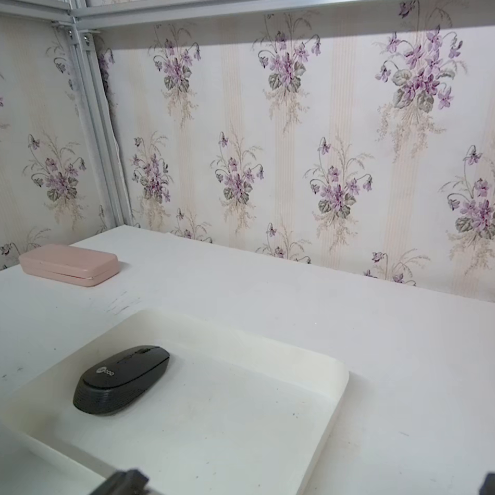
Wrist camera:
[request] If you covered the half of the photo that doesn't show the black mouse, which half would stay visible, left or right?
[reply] left
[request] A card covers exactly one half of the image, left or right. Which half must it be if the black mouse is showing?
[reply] right
